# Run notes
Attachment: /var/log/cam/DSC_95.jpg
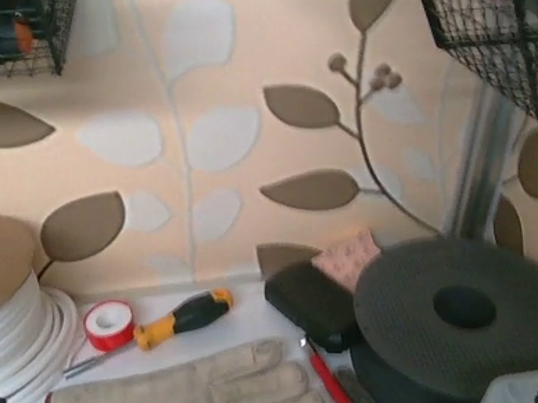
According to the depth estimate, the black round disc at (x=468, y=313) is 49 cm from the camera.
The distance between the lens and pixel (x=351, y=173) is 60 cm.
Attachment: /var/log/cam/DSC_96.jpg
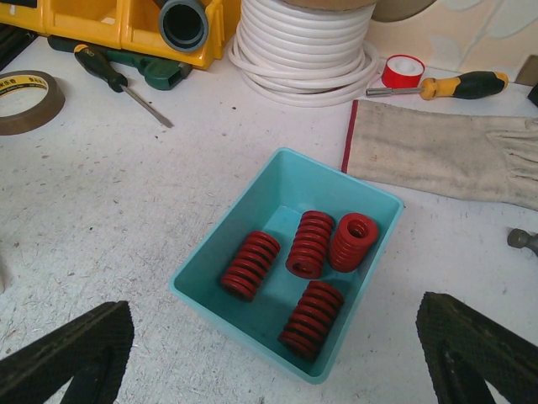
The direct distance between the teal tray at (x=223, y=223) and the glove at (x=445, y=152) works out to 26 cm.
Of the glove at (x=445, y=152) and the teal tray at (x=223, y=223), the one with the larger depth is the glove.
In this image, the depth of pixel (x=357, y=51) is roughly 41 cm.
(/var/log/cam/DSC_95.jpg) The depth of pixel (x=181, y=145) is 55 cm.
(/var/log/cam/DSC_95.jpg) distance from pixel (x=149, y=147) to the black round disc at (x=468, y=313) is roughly 35 cm
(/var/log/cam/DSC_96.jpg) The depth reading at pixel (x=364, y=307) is 27 cm.
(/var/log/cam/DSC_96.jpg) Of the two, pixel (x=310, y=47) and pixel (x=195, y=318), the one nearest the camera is pixel (x=195, y=318).
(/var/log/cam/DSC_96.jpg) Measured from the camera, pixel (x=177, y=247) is 29 cm away.
